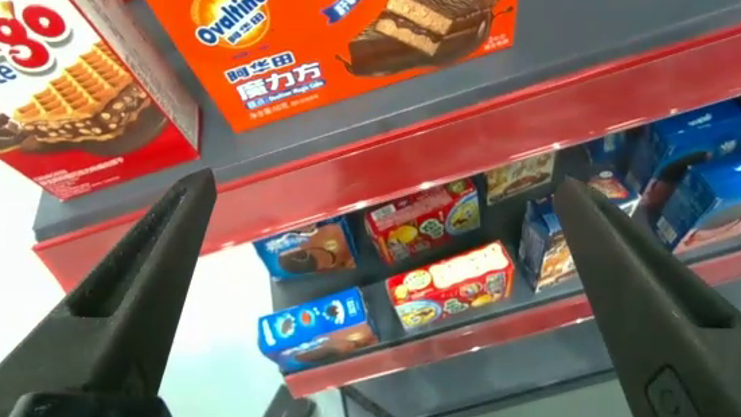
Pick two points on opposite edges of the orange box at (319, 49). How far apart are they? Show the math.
Actual span ≈ 19.3 cm
Edges: (179, 49), (500, 49)
Apparent span = 500 - 179 = 321 px
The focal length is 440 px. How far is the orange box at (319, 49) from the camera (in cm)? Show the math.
Depth = focal length * actual span / apparent span = 440 * 19.3 / 321 = 26.5 cm
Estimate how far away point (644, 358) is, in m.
0.086
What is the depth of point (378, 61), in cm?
26.6
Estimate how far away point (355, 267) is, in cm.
70.5
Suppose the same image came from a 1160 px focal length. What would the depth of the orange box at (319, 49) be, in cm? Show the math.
Depth = focal length * actual span / apparent span = 1160 * 19.3 / 321 = 69.7 cm
